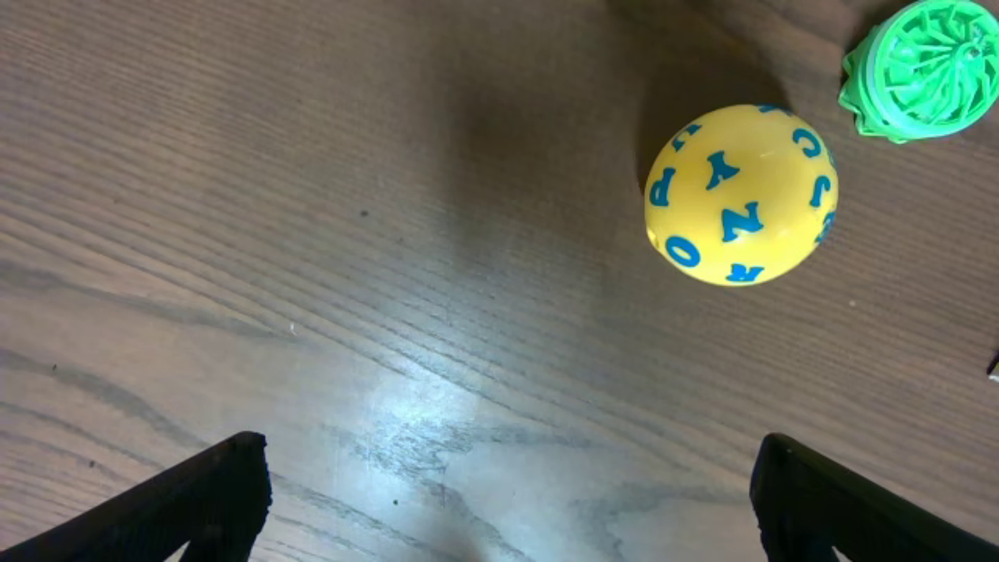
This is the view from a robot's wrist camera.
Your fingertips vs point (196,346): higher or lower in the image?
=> lower
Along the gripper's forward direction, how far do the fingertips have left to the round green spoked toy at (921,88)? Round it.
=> roughly 0.14m
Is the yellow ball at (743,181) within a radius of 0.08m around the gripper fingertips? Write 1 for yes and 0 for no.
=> 0
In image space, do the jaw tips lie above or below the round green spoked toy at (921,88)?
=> below
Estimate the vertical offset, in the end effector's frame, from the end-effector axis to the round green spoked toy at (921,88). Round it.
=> 0.05m up
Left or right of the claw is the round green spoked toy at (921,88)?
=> right
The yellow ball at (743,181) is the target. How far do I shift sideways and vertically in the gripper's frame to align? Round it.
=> 0.08m right and 0.03m up
